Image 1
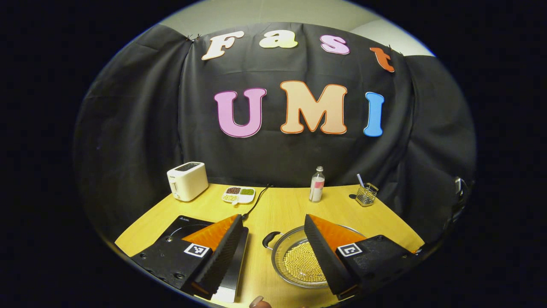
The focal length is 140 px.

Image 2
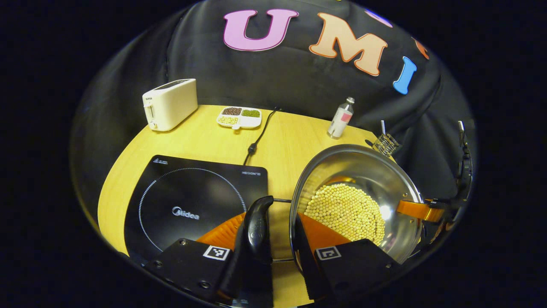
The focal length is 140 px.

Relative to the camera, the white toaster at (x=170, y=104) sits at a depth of 304 millimeters.
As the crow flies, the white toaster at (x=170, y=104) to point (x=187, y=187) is 321 millimeters.
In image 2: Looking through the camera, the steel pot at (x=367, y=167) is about 206 millimeters away.
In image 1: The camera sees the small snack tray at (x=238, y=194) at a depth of 598 millimeters.
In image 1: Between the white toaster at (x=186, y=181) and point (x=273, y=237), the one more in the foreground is point (x=273, y=237).
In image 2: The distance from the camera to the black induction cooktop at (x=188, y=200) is 180 millimeters.
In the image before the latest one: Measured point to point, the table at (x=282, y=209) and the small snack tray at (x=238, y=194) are 216 millimeters apart.
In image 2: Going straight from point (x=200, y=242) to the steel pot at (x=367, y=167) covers 264 millimeters.
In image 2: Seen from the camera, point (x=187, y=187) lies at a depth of 198 millimeters.
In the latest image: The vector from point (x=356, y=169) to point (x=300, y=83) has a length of 471 millimeters.
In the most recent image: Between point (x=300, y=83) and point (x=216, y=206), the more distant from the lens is point (x=300, y=83).
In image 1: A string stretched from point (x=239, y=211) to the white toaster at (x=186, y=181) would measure 284 millimeters.
